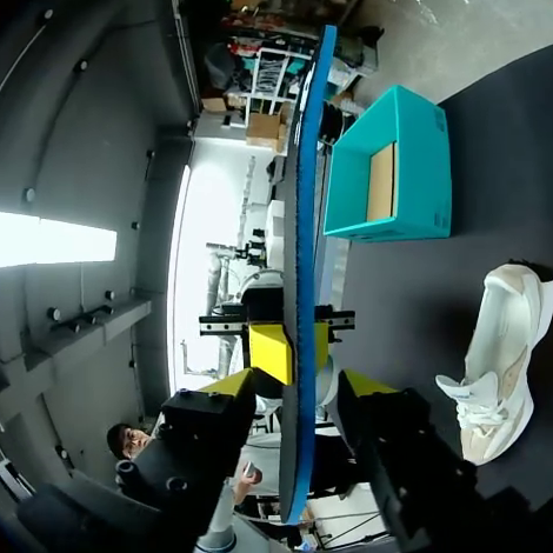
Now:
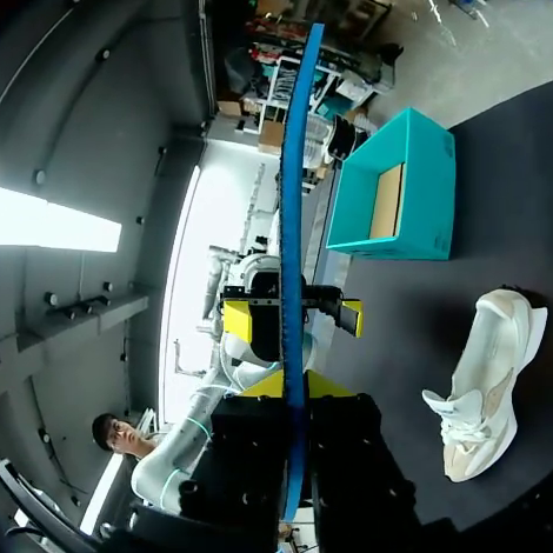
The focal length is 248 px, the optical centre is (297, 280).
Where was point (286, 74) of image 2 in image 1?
[268, 65]
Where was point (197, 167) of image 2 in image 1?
[187, 167]
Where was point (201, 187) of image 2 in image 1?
[193, 186]
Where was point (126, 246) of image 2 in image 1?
[123, 253]
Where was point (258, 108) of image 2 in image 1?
[242, 102]
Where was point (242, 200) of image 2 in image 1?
[236, 195]
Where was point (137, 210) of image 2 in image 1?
[130, 216]
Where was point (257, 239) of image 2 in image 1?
[254, 232]
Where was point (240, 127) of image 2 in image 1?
[226, 122]
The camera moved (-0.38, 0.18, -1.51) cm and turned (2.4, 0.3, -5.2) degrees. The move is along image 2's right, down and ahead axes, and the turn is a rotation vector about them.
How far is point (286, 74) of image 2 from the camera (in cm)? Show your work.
Same point in image 1: (268, 65)
Lens distortion: too large to triangulate
Estimated depth ~ 246.5 cm
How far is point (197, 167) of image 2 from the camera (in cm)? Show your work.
Same point in image 1: (187, 167)
Lens distortion: too large to triangulate
Estimated depth ~ 431.9 cm
